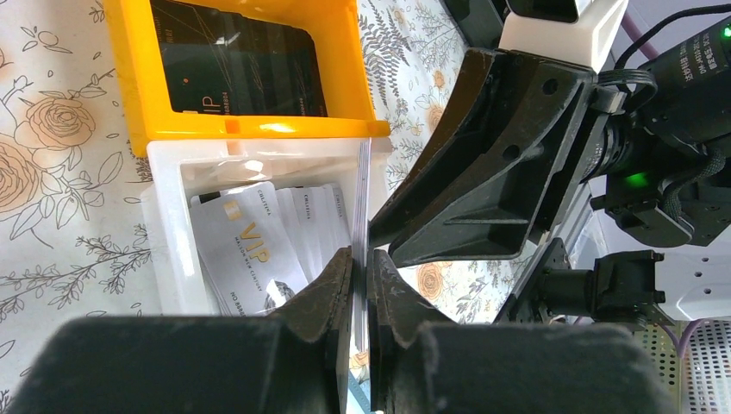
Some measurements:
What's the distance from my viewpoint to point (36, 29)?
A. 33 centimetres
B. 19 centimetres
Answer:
B. 19 centimetres
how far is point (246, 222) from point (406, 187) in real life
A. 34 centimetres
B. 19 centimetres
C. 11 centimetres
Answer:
C. 11 centimetres
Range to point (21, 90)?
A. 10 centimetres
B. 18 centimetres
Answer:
B. 18 centimetres
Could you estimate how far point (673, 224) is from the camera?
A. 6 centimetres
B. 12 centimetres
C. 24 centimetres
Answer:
C. 24 centimetres
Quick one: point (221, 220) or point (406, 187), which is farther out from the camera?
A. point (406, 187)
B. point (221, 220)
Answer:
B. point (221, 220)
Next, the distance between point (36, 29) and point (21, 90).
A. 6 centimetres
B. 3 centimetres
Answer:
B. 3 centimetres
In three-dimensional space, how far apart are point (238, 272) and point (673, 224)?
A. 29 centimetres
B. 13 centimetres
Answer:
A. 29 centimetres
